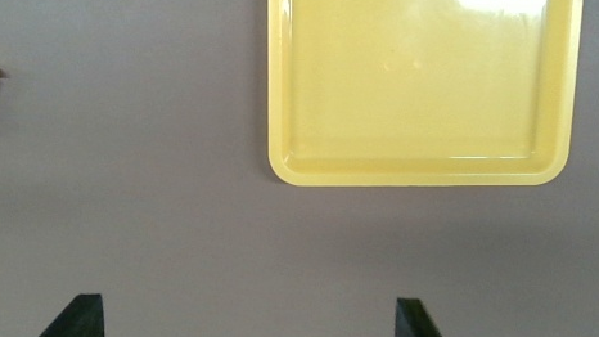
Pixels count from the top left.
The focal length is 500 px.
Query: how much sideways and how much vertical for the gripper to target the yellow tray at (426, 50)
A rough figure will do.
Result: 7 inches to the right; 4 inches up.
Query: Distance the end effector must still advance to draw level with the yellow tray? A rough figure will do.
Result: 16 inches.
